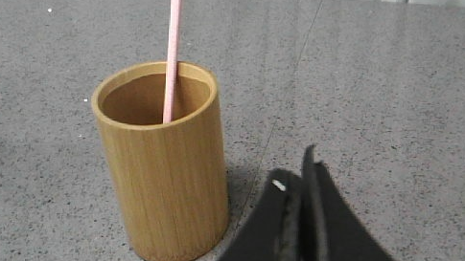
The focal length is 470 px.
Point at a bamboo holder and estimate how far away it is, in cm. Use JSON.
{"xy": [166, 166], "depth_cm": 30.4}
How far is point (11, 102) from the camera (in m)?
0.53
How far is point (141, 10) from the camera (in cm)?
73.7
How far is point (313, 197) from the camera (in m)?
0.10
